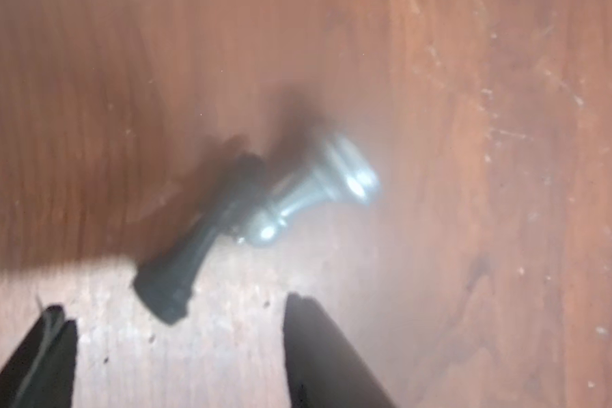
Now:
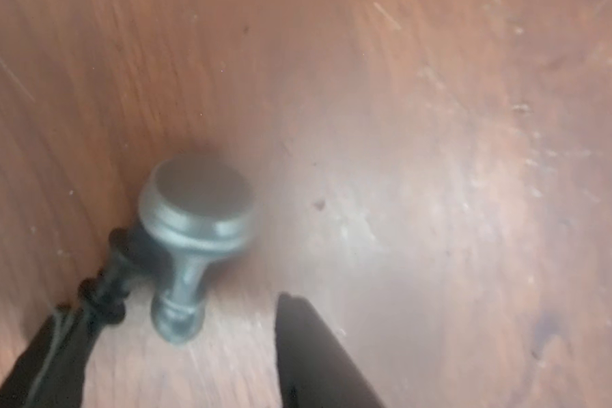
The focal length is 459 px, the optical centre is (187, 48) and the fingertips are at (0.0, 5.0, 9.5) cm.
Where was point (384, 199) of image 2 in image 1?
[385, 141]
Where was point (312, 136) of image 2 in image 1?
[342, 79]
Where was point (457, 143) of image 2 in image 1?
[442, 109]
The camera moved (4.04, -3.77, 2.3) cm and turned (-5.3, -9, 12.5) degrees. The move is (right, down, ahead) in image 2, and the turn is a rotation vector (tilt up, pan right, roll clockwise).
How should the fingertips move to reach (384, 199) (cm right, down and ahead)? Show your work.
In image 1: (385, 141)
Lens distortion: small
With the camera's turn undone = (385, 141) rotated by (5.3, 9, -12.5) degrees = (487, 47)
Disparity in y = 47 - 199 = -152 px
Pixels from centre = 47 - 48 = -1 px
Depth = (focal length * move down - pixels from centre * move ahead) / disparity = (459 * (-3.77) - (-1) * 2.3) / (-152) = (-1730.43 - (-2.3)) / (-152) = -1728.13 / (-152) = 11.4 cm
Right of the camera ≈ 4.9 cm
Down from the camera ≈ 3.5 cm
From the fingertips = (right, down, depth) - fingertips = (4.9, 3.5, 11.4) - (0.0, 5.0, 9.5) = (4.9, -1.5, 1.9) cm
Between the fingers? no
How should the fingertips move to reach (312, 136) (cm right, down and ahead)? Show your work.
In image 1: (342, 79)
Lens distortion: small
With the camera's turn undone = (342, 79) rotated by (5.3, 9, -12.5) degrees = (426, -8)
Disparity in y = -8 - 136 = -144 px
Pixels from centre = -8 - 48 = -56 px
Depth = (focal length * move down - pixels from centre * move ahead) / disparity = (459 * (-3.77) - (-56) * 2.3) / (-144) = (-1730.43 - (-128.8)) / (-144) = -1601.63 / (-144) = 11.1 cm
Right of the camera = (x - centre x) * depth / focal length = (312 - 187) * 11.1 / 459 = 3.0 cm
Down from the camera = (y - centre y) * depth / focal length = (136 - 48) * 11.1 / 459 = 2.1 cm
From the fingertips = (right, down, depth) - fingertips = (3.0, 2.1, 11.1) - (0.0, 5.0, 9.5) = (3.0, -2.9, 1.6) cm
Between the fingers? no
